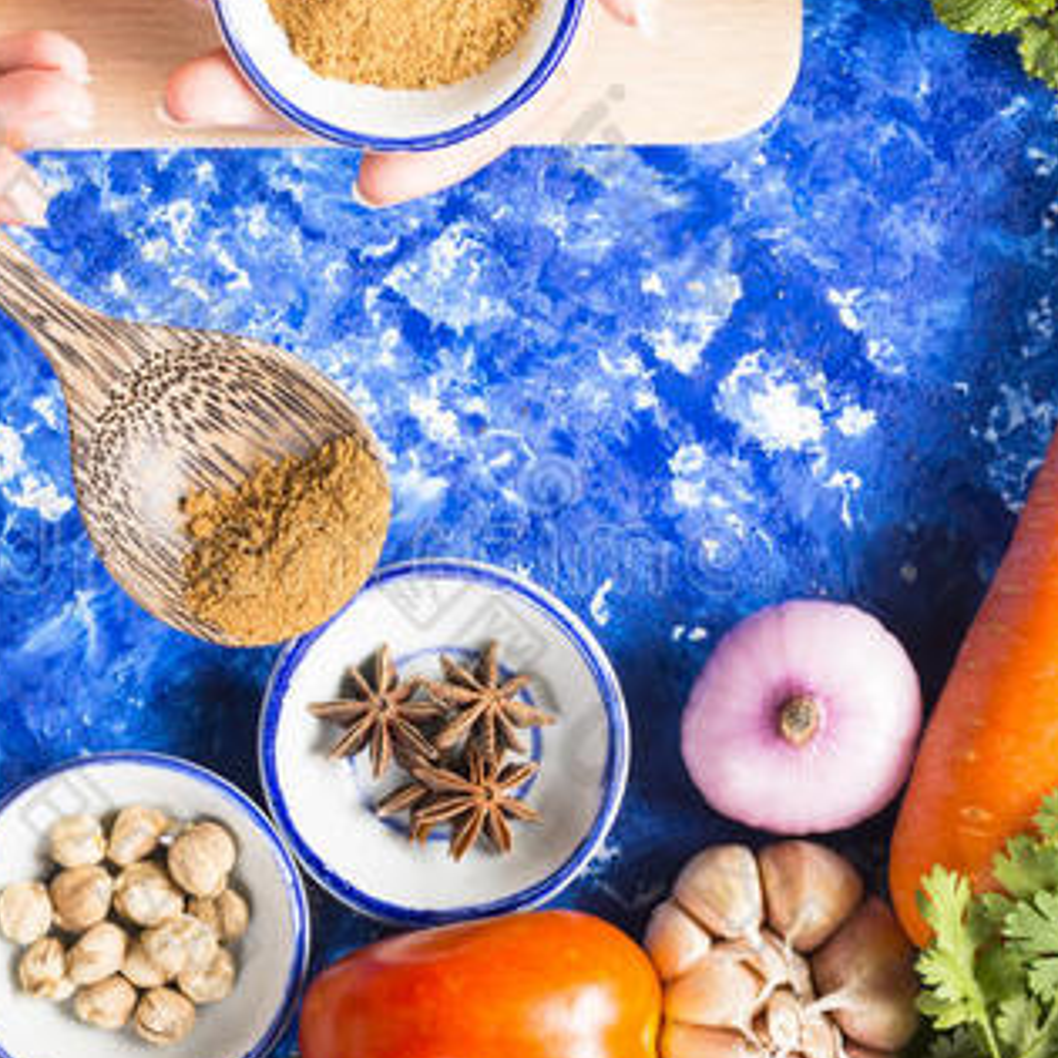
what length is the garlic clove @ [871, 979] Estimated 2.9 centimetres.
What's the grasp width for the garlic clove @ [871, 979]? Around 1.9 centimetres, I'd say.
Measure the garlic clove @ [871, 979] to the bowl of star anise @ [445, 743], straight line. 9.6 centimetres or so.
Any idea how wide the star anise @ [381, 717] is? Somewhere near 2.3 centimetres.
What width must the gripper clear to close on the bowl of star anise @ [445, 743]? Close to 7.6 centimetres.
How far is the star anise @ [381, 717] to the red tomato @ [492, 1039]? It comes to 6.9 centimetres.
